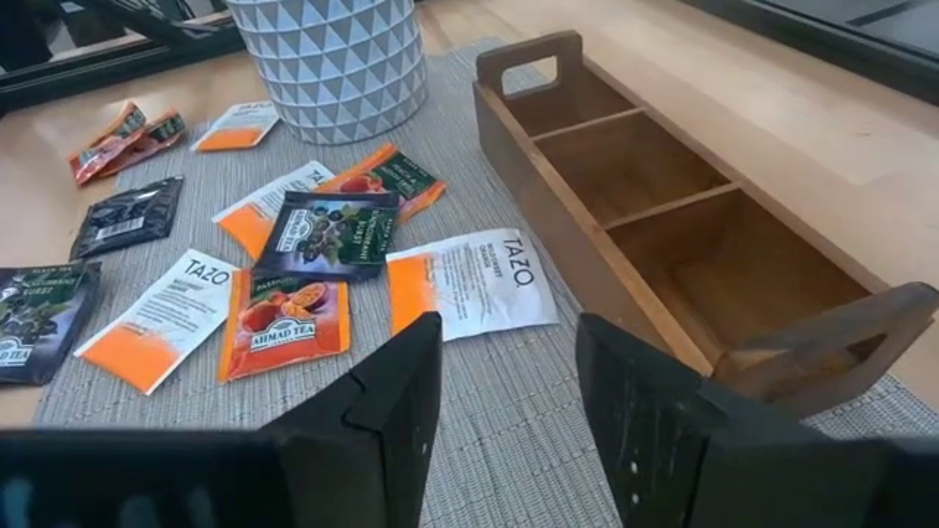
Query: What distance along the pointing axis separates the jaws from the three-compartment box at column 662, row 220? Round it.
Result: 9 centimeters.
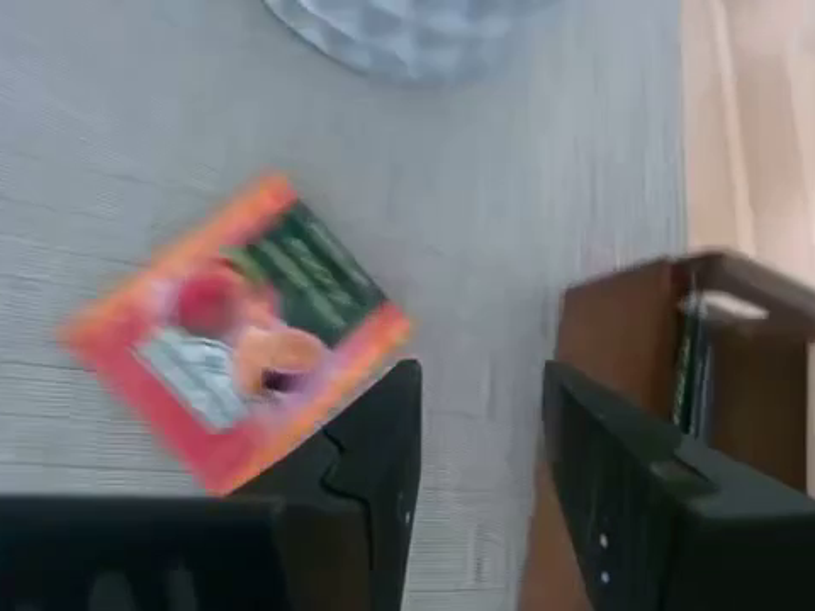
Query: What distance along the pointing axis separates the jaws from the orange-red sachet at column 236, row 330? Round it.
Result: 5 centimeters.
